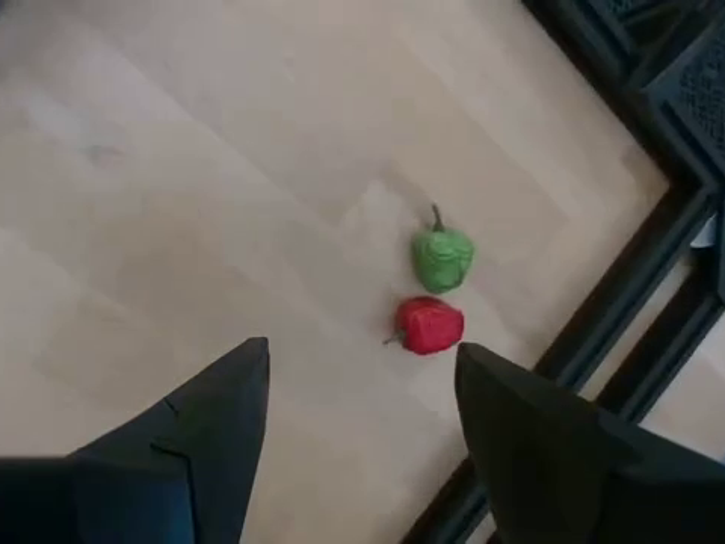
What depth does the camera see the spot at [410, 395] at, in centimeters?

28 centimeters

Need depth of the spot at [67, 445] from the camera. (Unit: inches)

9 inches

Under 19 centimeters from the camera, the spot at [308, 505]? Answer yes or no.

No

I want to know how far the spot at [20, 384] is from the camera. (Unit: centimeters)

22 centimeters

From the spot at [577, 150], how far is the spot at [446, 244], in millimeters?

103 millimeters

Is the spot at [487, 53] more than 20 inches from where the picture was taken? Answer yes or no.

No

